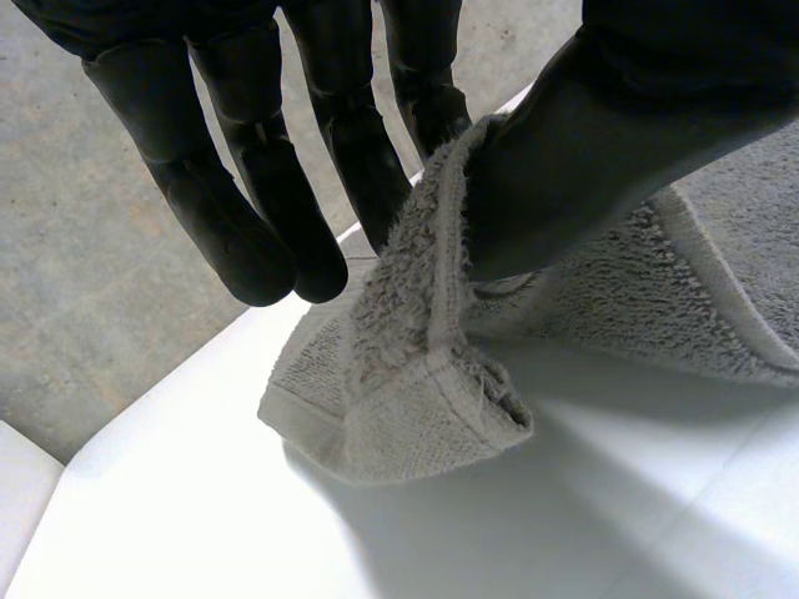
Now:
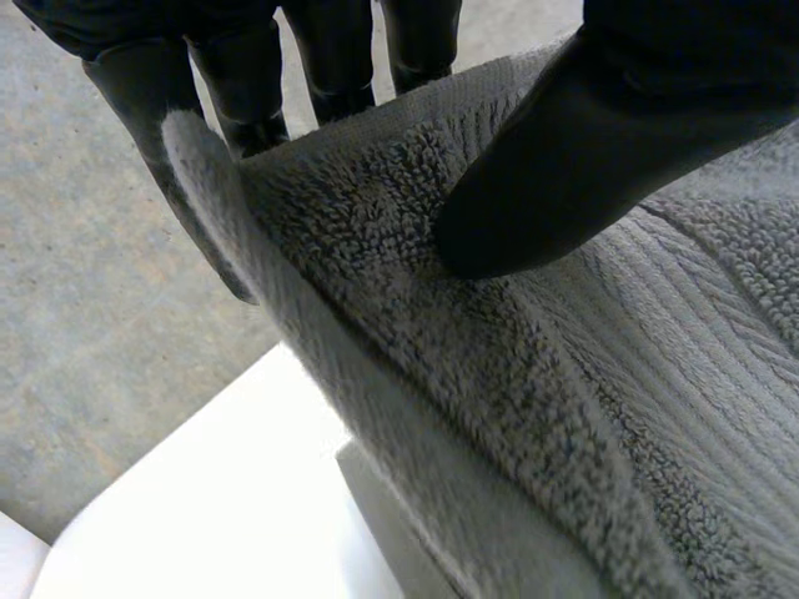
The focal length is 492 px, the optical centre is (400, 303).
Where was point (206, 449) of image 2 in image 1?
[195, 385]
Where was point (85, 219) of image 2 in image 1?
[86, 177]
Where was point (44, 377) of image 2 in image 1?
[54, 320]
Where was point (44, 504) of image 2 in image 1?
[59, 431]
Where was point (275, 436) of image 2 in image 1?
[250, 372]
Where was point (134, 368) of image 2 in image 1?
[134, 315]
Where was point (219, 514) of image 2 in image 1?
[198, 435]
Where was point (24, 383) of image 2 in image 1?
[37, 325]
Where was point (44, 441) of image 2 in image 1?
[57, 376]
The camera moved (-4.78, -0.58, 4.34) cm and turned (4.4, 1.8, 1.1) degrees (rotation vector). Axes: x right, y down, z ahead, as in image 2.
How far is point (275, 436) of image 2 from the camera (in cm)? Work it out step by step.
Same point in image 1: (250, 372)
Lens distortion: small
With the camera's turn undone = (250, 372) rotated by (-4.4, -1.8, -1.1) degrees = (232, 415)
Disparity in x = 232 - 275 = -43 px
Pixels from centre = 232 - 400 = -168 px
Depth = (focal length * move right - pixels from centre * move ahead) / disparity = (492 * (-4.78) - (-168) * 4.34) / (-43) = (-2351.76 - (-729.12)) / (-43) = -1622.64 / (-43) = 37.7 cm
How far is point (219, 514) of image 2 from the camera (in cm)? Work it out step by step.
Same point in image 1: (198, 435)
Lens distortion: small
With the camera's turn undone = (198, 435) rotated by (-4.4, -1.8, -1.1) degrees = (177, 483)
Disparity in x = 177 - 219 = -42 px
Pixels from centre = 177 - 400 = -223 px
Depth = (focal length * move right - pixels from centre * move ahead) / disparity = (492 * (-4.78) - (-223) * 4.34) / (-42) = (-2351.76 - (-967.82)) / (-42) = -1383.94 / (-42) = 33.0 cm
